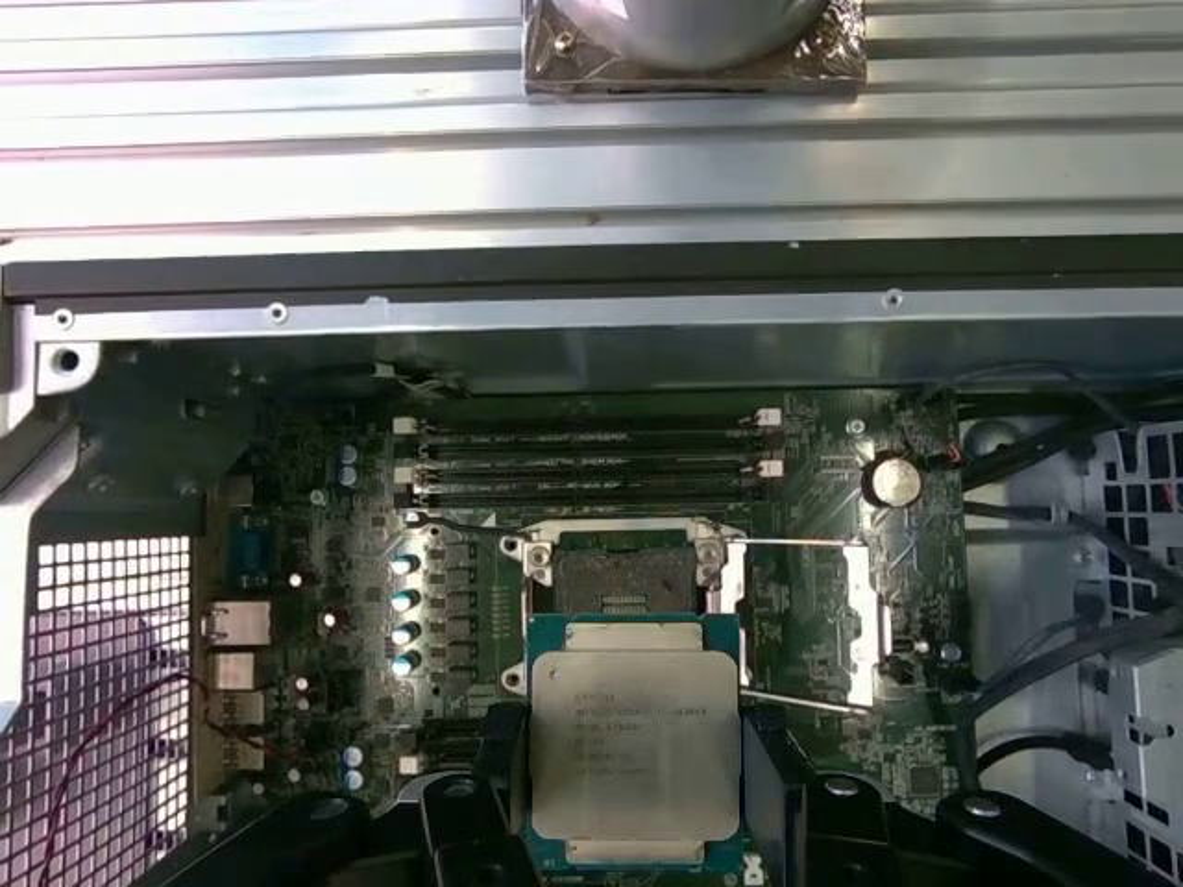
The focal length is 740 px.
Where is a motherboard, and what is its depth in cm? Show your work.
Pixel: (413, 540)
Endpoints: (209, 601), (967, 601)
Size in pixels = 967 − 209 = 758 px
Real size ≈ 30.4 cm
Distance from the camera = focal length × real size / size in pixels = 740 × 30.4 / 758 = 29.7 cm
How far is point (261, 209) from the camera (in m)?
0.34
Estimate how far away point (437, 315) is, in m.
0.17
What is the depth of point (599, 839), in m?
0.15
